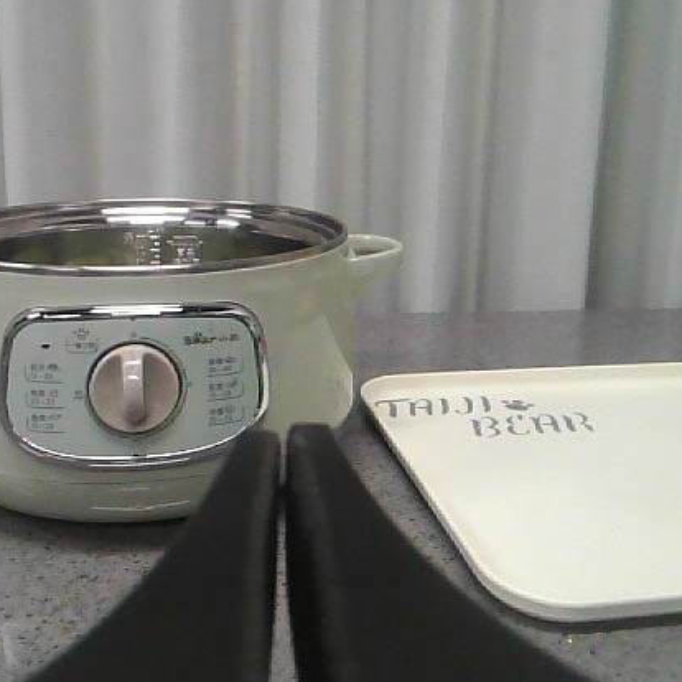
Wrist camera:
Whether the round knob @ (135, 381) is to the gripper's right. no
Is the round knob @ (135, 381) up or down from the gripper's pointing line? down
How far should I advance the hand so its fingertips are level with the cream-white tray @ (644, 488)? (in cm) 26.1
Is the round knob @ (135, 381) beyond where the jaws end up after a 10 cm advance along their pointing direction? yes
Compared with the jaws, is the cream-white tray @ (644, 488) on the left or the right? right
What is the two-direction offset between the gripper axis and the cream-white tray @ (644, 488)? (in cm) right 20.1, down 19.3
